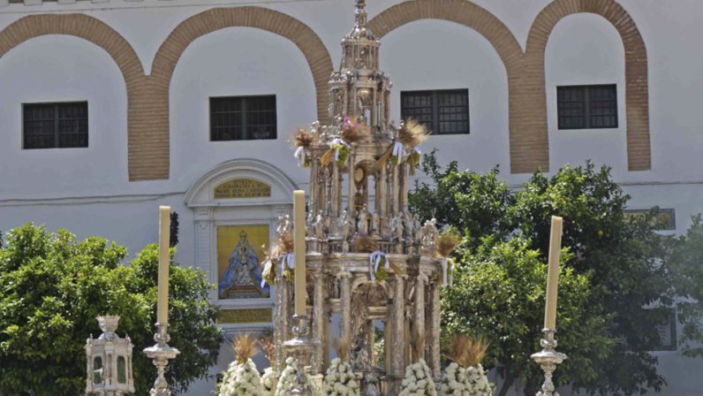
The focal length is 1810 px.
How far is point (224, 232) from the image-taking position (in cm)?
4819

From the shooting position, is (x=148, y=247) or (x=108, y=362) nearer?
(x=108, y=362)

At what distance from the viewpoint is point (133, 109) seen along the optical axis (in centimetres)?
4903

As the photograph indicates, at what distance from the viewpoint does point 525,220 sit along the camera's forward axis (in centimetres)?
4309

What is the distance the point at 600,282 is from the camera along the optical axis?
42812mm

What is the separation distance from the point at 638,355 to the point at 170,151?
13.8 meters

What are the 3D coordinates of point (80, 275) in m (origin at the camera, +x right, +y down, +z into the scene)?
(-5.99, 1.71, 40.16)

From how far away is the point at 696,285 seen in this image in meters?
42.8

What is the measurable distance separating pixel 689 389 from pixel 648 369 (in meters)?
2.77

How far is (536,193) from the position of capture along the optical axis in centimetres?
4378

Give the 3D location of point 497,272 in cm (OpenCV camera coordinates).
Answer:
(328, 167, 4069)

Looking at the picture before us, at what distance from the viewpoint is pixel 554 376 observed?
41500 mm

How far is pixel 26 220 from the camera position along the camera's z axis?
48500 millimetres

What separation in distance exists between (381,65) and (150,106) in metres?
6.46

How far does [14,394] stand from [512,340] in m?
11.1

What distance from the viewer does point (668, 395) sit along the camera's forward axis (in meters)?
46.0

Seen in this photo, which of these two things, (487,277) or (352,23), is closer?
(487,277)

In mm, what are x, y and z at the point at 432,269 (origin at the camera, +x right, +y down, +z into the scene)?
(1096, 964, 24609)

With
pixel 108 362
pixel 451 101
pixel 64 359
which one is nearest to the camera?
pixel 108 362

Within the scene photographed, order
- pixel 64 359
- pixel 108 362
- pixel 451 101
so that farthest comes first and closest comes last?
pixel 451 101 > pixel 64 359 > pixel 108 362

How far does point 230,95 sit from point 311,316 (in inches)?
960

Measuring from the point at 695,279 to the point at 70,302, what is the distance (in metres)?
14.6

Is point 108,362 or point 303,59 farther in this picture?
point 303,59
